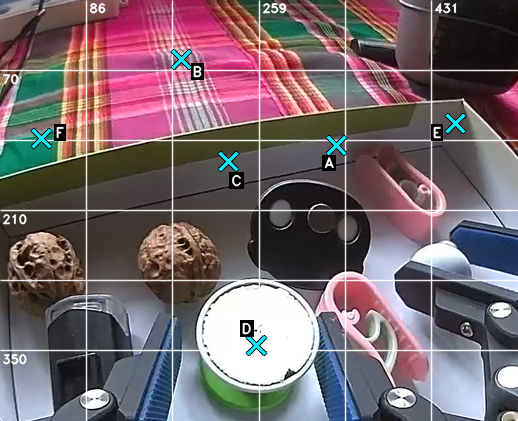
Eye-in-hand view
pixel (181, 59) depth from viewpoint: 25.1 cm.
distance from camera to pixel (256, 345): 10.1 cm.
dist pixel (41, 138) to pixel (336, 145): 15.8 cm.
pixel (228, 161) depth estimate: 16.5 cm.
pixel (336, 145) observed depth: 18.3 cm.
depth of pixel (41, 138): 19.2 cm.
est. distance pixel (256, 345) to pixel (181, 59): 21.2 cm.
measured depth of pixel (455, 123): 19.9 cm.
